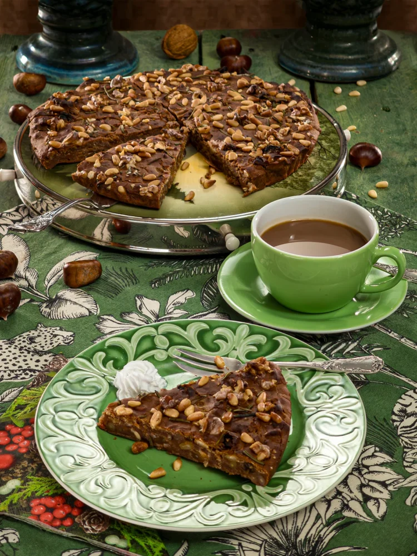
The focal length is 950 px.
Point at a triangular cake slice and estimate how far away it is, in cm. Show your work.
Location: (215, 420)
Endpoints: (100, 420), (290, 420)
Apparent size = 290 - 100 = 190 px
Real size: about 12.7 cm
Depth = focal length * real size / apparent size = 950 * 12.7 / 190 = 63.5 cm
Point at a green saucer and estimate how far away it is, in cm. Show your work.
Location: (289, 320)
Endpoints: (219, 288), (391, 313)
Apparent size = sqrt((391 - 219)^2 + (313 - 288)^2) = 174 px
Real size: about 13.6 cm
Depth = focal length * real size / apparent size = 950 * 13.6 / 174 = 74.3 cm
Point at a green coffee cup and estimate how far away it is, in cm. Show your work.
Location: (320, 271)
Endpoints: (252, 245), (403, 271)
Apparent size = sqrt((403 - 252)^2 + (271 - 245)^2) = 153 px
Real size: about 11.7 cm
Depth = focal length * real size / apparent size = 950 * 11.7 / 153 = 72.6 cm
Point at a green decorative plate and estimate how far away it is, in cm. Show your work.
Location: (195, 484)
Endpoints: (37, 433), (364, 433)
Apparent size = 364 - 37 = 327 px
Real size: about 21.6 cm
Depth = focal length * real size / apparent size = 950 * 21.6 / 327 = 62.8 cm
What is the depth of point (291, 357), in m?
0.688
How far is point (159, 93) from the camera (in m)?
1.009
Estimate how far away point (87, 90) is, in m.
1.008
